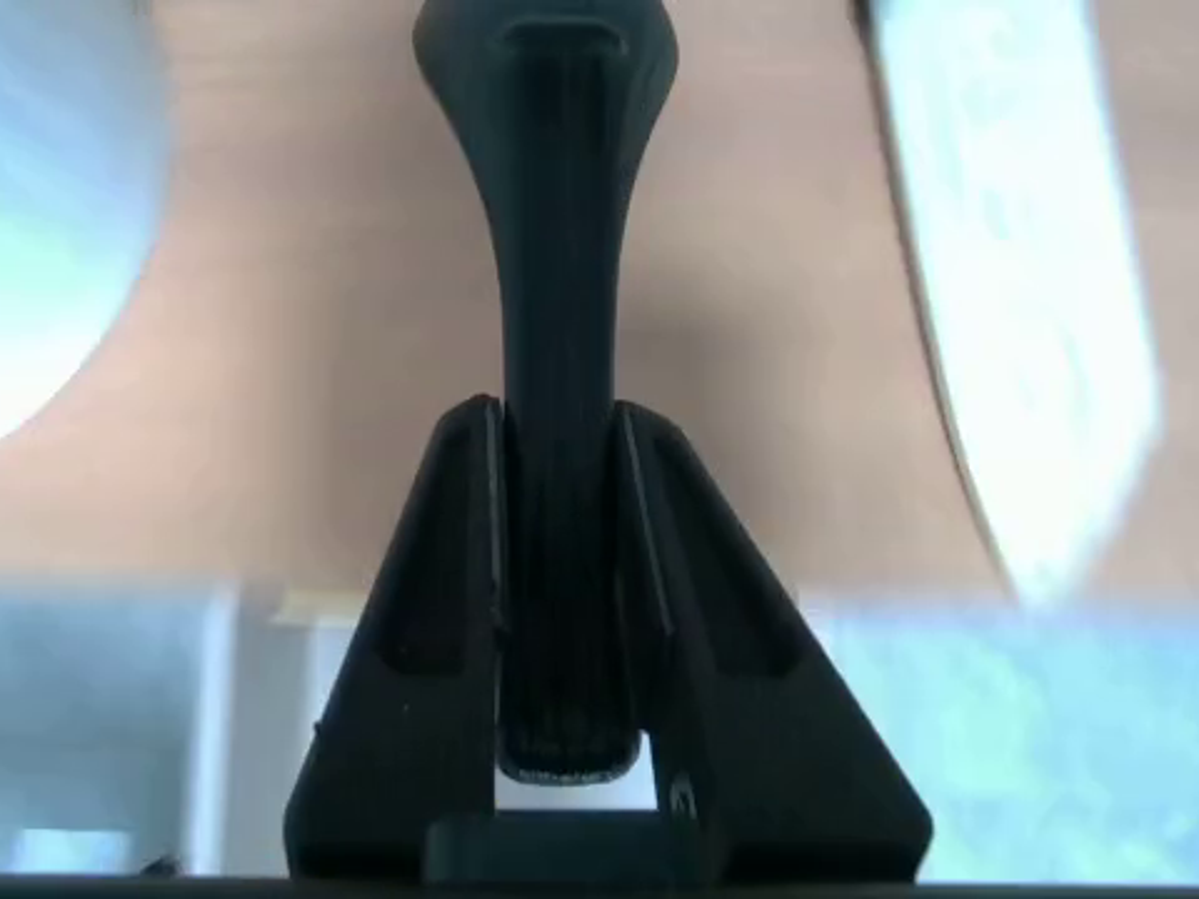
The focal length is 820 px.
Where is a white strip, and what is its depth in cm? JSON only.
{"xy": [1012, 298], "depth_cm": 19.9}
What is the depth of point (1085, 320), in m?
0.202
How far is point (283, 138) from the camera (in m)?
0.244
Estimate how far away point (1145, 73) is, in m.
0.218
